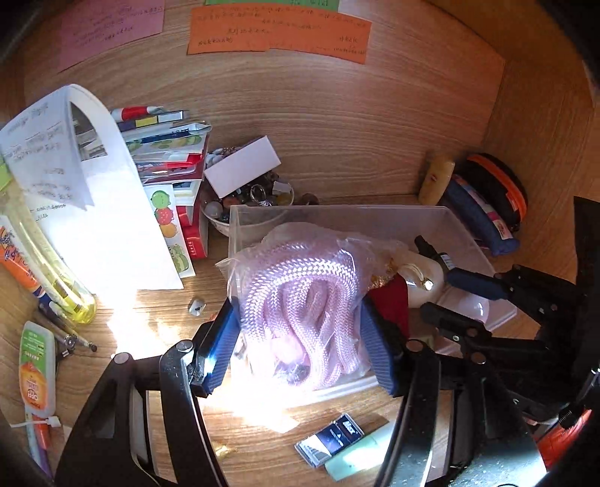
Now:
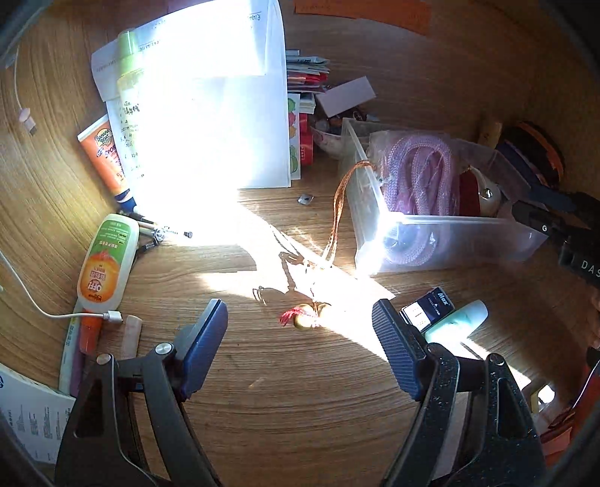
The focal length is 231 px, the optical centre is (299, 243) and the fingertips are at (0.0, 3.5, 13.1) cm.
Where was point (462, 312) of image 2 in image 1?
[370, 438]
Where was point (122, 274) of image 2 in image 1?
[49, 384]
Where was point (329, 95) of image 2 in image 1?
[220, 171]
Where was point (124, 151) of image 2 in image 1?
[26, 254]
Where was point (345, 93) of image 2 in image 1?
[239, 165]
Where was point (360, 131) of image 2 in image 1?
[255, 218]
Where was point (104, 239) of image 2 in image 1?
[28, 350]
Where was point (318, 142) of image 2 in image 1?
[214, 227]
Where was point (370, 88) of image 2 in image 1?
[272, 154]
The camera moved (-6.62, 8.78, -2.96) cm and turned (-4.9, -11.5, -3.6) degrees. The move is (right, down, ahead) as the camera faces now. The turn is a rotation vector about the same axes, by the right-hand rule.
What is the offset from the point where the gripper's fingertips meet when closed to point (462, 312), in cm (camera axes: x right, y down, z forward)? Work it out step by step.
Match in image 1: (370, 438)
Lens distortion: too large to triangulate
Estimated depth ≈ 15.2 cm
Right of the camera ≈ 13.6 cm
Down from the camera ≈ 5.8 cm
From the fingertips = (right, down, depth) - fingertips = (13.6, 5.8, 15.2) - (0.0, 3.5, 13.1) = (13.6, 2.3, 2.1) cm
Would closing now pinch that exact spot? no
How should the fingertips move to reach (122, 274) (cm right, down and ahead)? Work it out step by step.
Match in image 1: (49, 384)
Lens distortion: too large to triangulate
Estimated depth ≈ 17.3 cm
Right of the camera ≈ -17.2 cm
Down from the camera ≈ 2.9 cm
From the fingertips = (right, down, depth) - fingertips = (-17.2, 2.9, 17.3) - (0.0, 3.5, 13.1) = (-17.2, -0.6, 4.2) cm
Would closing now pinch that exact spot? no
